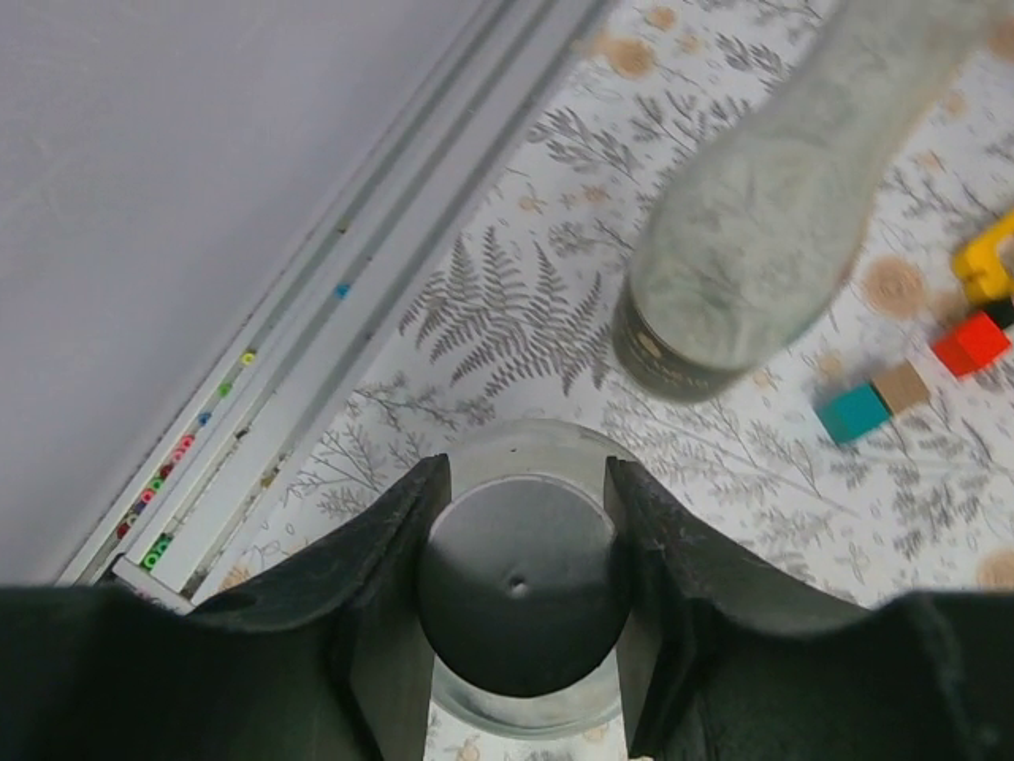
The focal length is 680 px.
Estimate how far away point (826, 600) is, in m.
0.075
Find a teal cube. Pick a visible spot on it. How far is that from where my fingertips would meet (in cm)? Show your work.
Where the fingertips would meet: pixel (536, 474), depth ≈ 14.9 cm
Teal cube: pixel (853, 413), depth ≈ 37.1 cm
Forward = object depth - fingertip depth = 37.1 - 14.9 = 22.2 cm
Right of the fingertips ≈ 17.0 cm
Down from the fingertips ≈ -0.5 cm
Straight-line distance = √(forward² + right² + down²) = √(22.2² + 17.0² + (-0.5)²) = 28.0 cm
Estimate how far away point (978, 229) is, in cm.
42.1
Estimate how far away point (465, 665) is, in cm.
9.9
